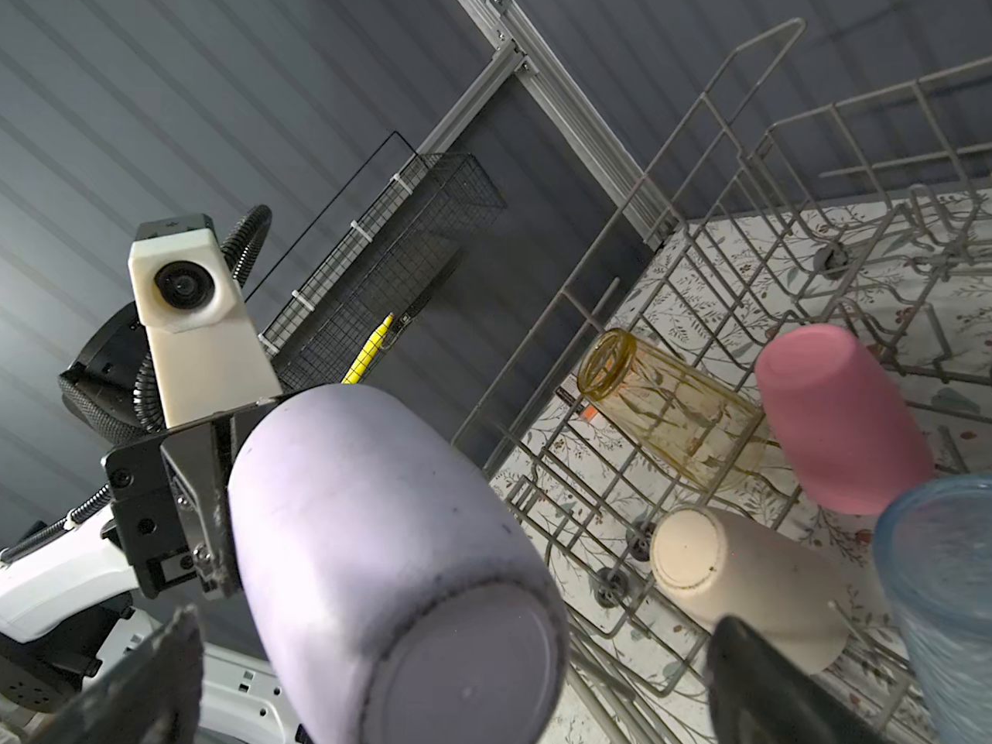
Should the camera pan left to bring the pink cup at (x=856, y=449) to the centre of the shot?
(a) no (b) yes
(a) no

Should the operator aim the camera further left or right to frame the beige cup at (x=726, y=568) in the middle?
(a) left (b) right
(b) right

